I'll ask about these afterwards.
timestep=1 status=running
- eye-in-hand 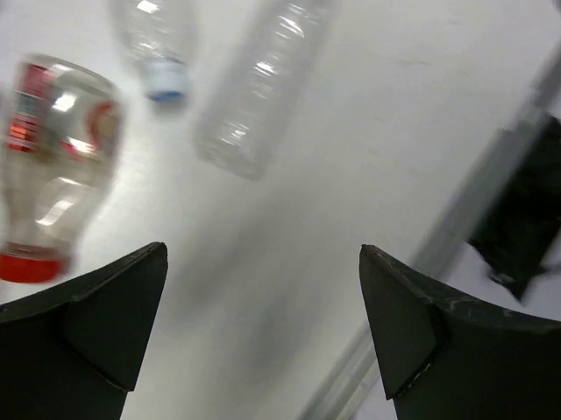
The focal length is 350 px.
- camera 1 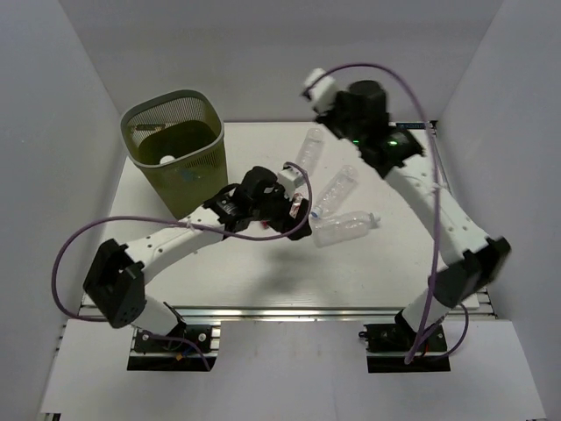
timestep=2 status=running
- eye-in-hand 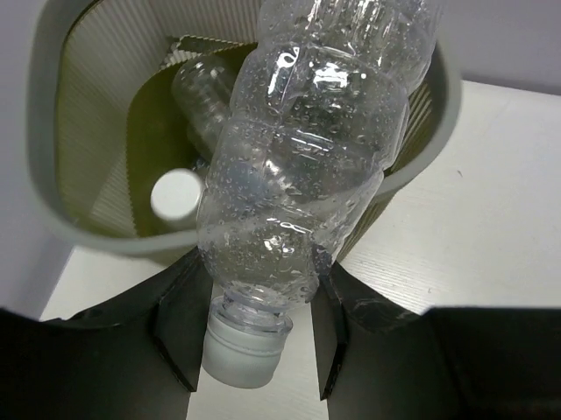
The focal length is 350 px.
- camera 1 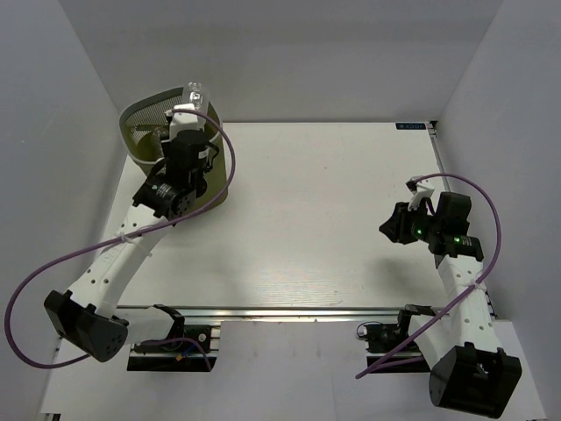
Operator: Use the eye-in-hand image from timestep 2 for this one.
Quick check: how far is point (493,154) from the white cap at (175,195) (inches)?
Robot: 18
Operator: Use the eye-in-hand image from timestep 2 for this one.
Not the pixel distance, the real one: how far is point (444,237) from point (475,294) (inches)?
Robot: 3
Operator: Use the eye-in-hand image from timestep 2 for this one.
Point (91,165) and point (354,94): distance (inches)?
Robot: 9
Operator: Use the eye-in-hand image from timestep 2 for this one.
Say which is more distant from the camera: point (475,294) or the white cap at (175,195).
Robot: point (475,294)
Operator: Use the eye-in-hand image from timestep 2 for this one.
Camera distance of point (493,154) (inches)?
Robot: 19
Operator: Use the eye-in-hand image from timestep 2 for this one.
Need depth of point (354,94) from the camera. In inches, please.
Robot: 4
